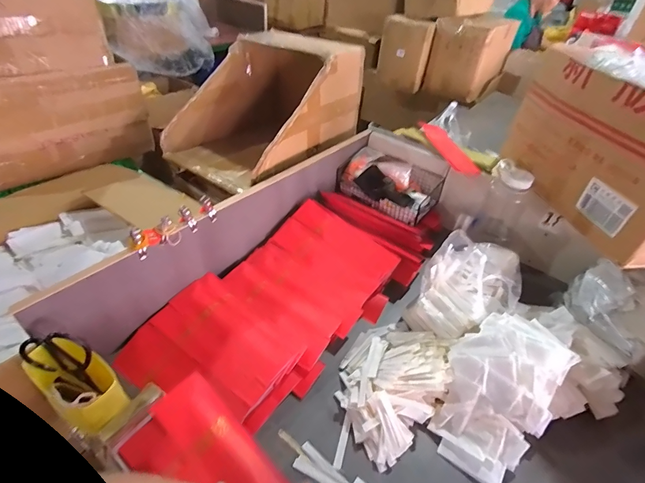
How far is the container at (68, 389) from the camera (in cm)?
53.9
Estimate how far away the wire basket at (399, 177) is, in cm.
103.2
